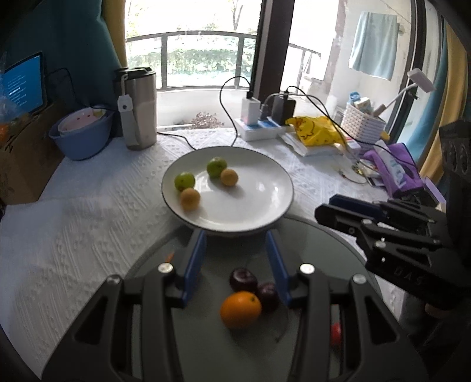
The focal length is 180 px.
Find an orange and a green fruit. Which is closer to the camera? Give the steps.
Orange: pixel (241, 308), depth ≈ 12.1 cm
Green fruit: pixel (216, 164), depth ≈ 26.2 cm
Comparison: 12.1 < 26.2
Closer: orange
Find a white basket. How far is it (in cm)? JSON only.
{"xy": [365, 127], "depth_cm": 34.7}
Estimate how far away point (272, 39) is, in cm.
33.3
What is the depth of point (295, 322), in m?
0.137
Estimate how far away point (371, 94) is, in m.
1.333
